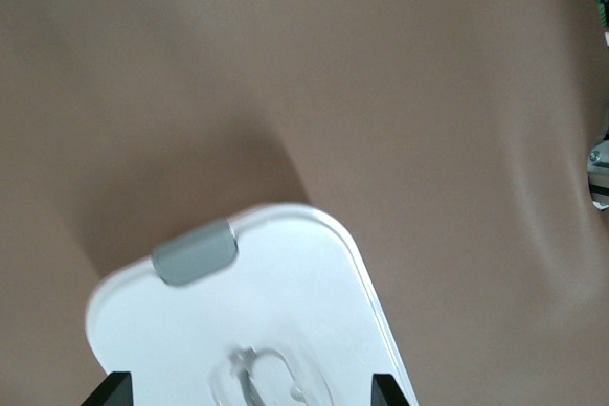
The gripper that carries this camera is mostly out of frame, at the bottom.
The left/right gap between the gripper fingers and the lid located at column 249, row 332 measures 1.3 centimetres left.
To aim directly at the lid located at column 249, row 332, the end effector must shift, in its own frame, down.
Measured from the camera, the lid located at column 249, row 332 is 33.7 centimetres away.
